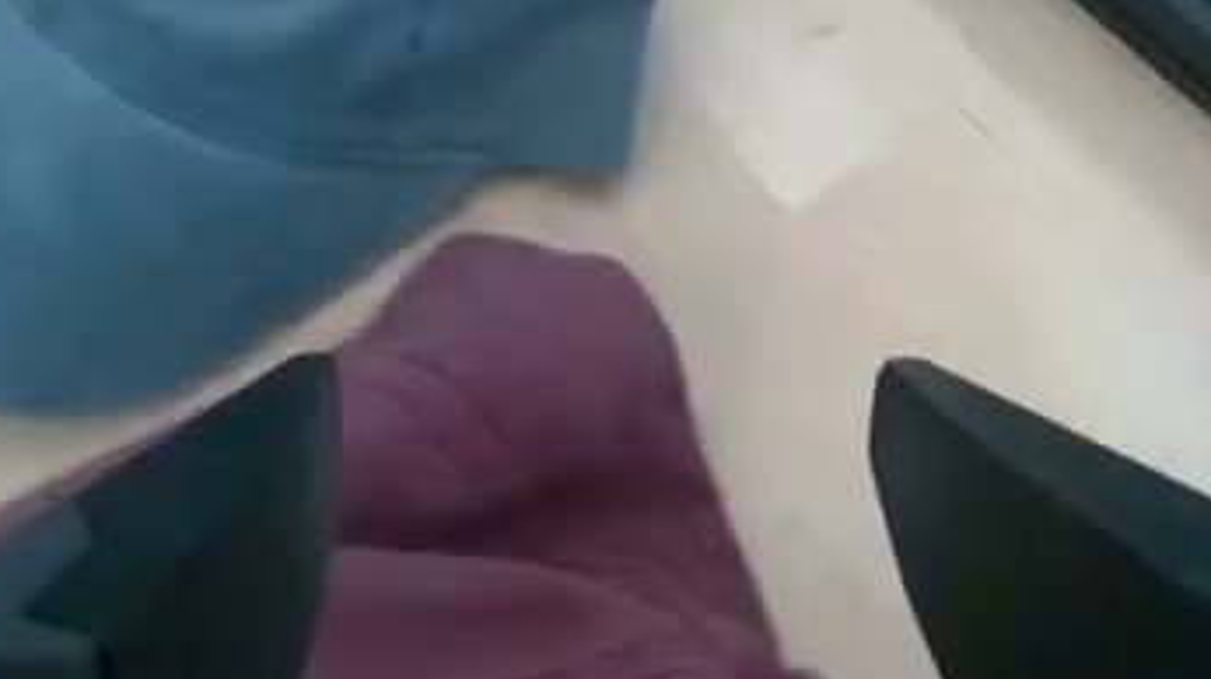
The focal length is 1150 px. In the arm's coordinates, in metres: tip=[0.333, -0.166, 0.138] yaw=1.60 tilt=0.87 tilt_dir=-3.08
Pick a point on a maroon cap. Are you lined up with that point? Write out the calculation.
Maroon cap: at (512, 586)
Going straight down, the gripper lands at: (595, 624)
Error right in the image ≈ -0.014 m
Error up in the image ≈ 0.005 m
Image right, in the arm's axes = (cos(yaw), sin(yaw)) = (cos(1.60), sin(1.60)) = (-0.029, 1.000)
Image up, in the arm's axes = (-sin(yaw), cos(yaw)) = (-1.000, -0.029)
Move = error right * image right + error up * image up = -0.014 * (-0.029, 1.000) + 0.005 * (-1.000, -0.029) = (-0.005, -0.014) m
Target = tip + move = (0.333, -0.166) + (-0.005, -0.014) = (0.328, -0.180) m
Length of the move = sqrt((-0.005)^2 + (-0.014)^2) = 0.015 m
Lined up (within 0.02 m)? 0.015 < 0.02, so yes
